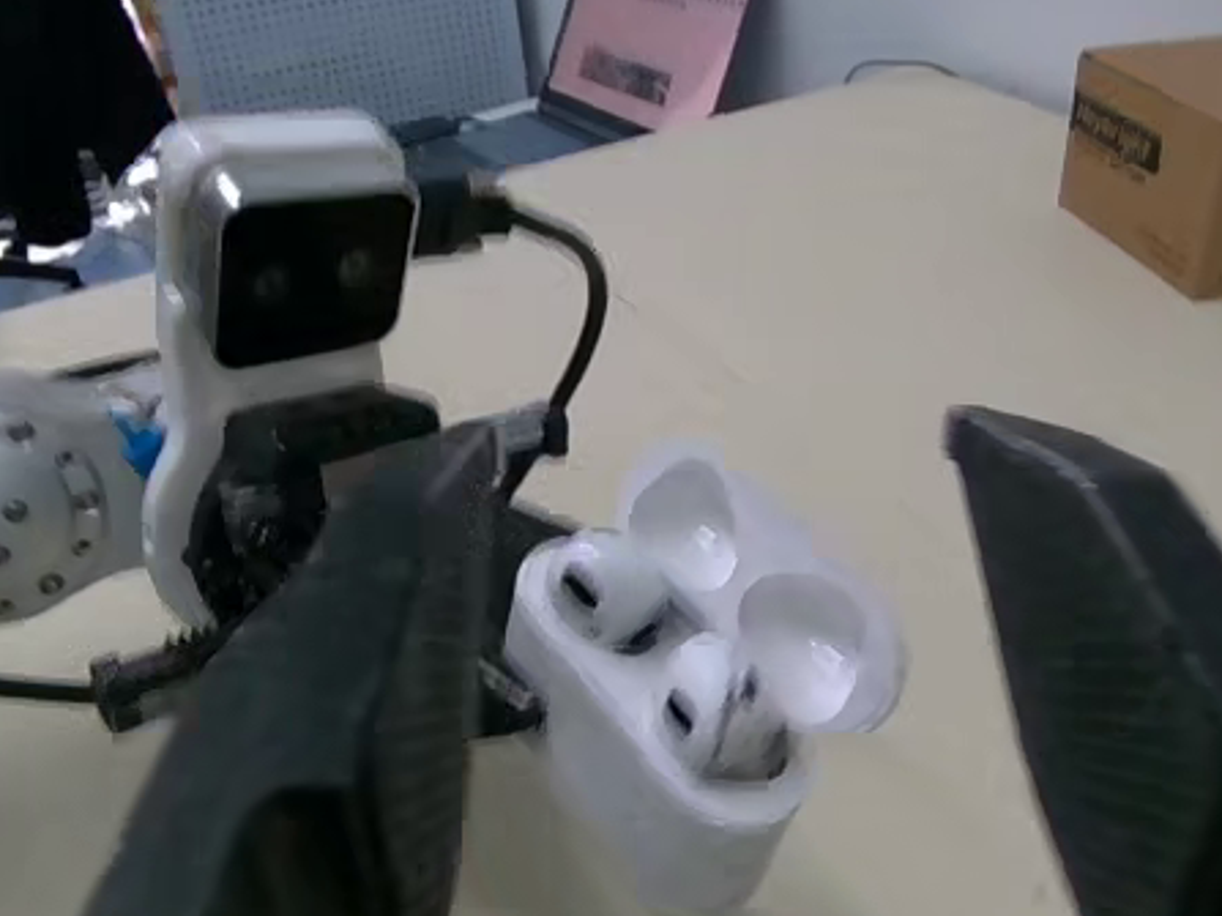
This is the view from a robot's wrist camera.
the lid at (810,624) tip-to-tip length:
4.9 centimetres
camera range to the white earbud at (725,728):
12.8 centimetres
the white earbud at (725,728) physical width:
1.3 centimetres
